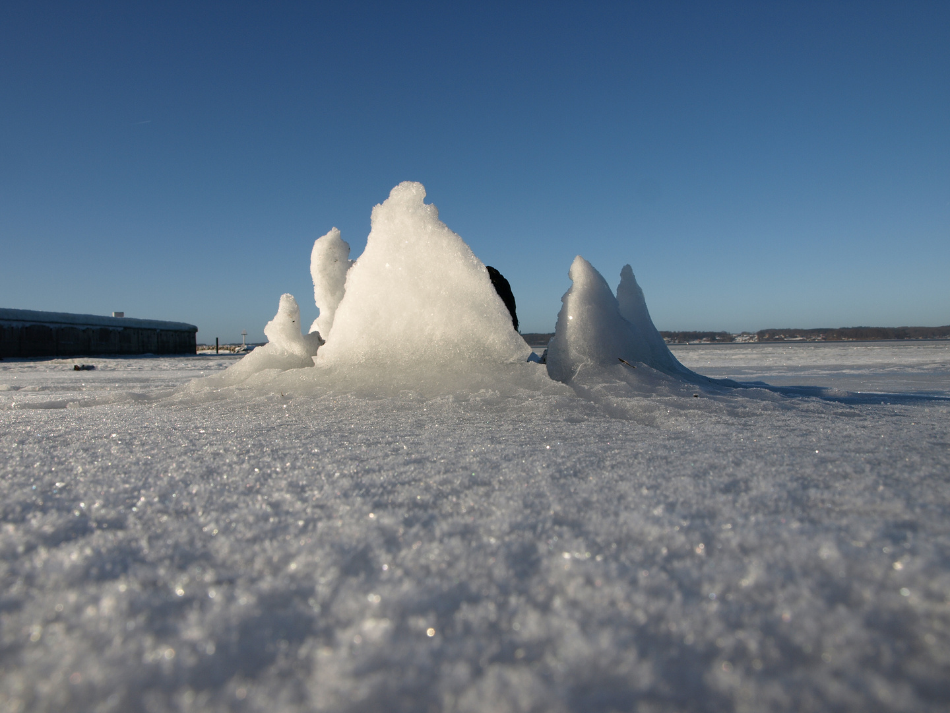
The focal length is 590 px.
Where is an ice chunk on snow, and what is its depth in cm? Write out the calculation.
Position in the image: (419, 298)
Edge pixels: (368, 239), (481, 370)
Size in the image = sqrt((481 - 368)^2 + (370 - 239)^2) = 173 px
True size ≈ 18.0 cm
Distance from the camera = focal length * true size / size in the image = 590 * 18.0 / 173 = 61.4 cm
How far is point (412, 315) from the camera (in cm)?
61.3
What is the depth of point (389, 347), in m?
0.619
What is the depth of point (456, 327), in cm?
60.3
